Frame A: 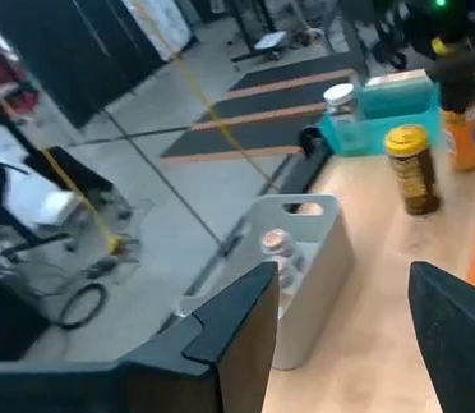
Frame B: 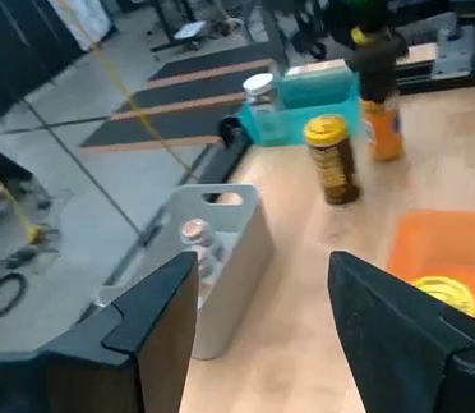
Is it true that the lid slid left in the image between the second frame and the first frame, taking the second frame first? No.
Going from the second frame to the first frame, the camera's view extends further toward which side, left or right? Left.
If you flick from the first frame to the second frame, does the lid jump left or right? Left.
